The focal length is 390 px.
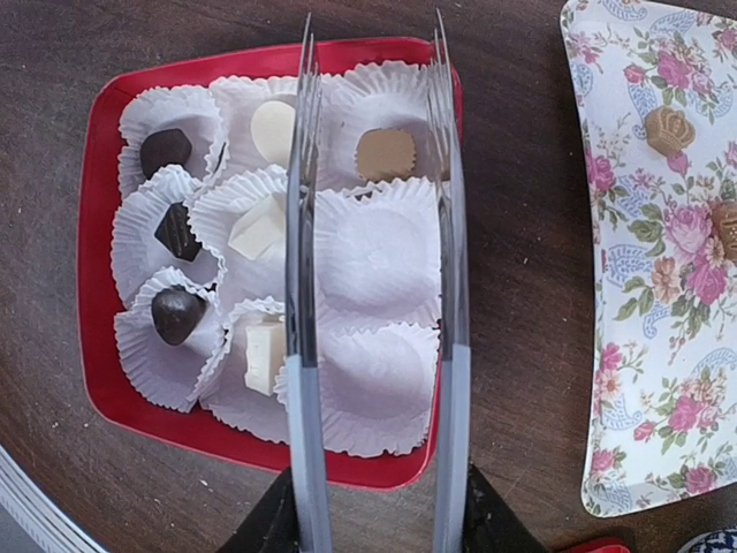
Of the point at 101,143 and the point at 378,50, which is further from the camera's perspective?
the point at 101,143

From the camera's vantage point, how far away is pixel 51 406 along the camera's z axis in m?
0.25

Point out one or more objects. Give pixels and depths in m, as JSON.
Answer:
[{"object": "flowery tray", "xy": [645, 347], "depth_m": 0.174}, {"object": "red box", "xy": [98, 230], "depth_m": 0.175}, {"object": "chocolates", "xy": [176, 315], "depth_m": 0.196}]

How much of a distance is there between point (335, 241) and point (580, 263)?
12.4 cm

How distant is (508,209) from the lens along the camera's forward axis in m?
0.18

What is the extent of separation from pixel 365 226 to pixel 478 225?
5.6 cm

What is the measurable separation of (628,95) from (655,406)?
17.4 cm

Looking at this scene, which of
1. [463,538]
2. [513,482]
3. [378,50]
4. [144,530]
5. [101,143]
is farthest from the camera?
[144,530]

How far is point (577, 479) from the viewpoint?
18.7cm

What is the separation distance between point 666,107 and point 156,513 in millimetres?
446

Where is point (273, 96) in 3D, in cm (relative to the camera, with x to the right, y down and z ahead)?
(-4.9, -8.7, 17.4)

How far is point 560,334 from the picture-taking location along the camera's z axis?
0.18 meters

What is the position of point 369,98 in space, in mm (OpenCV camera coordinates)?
(-2, -81, 169)

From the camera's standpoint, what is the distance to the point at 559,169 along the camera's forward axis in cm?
18.0

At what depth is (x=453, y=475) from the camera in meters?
0.07

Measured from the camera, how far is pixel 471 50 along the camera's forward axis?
182 mm

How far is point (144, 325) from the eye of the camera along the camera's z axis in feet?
0.66

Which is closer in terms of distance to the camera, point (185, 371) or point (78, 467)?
point (185, 371)
